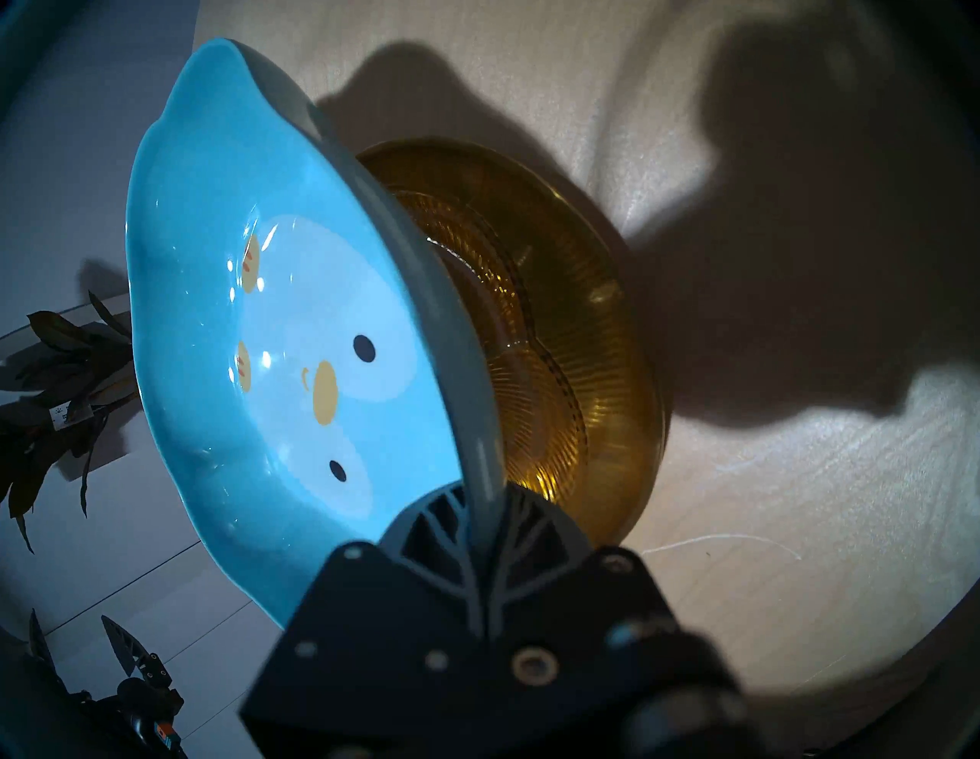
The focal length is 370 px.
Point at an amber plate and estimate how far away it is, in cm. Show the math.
Position in the image: (580, 404)
Edge pixels: (454, 141), (633, 524)
Size in pixels = √((633 − 454)² + (524 − 141)²) = 423 px
True size ≈ 16.3 cm
Depth = focal length × true size / size in pixels = 370 × 16.3 / 423 = 14.3 cm
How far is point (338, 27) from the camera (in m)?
0.151
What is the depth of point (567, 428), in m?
0.146
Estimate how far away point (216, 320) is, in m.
0.206
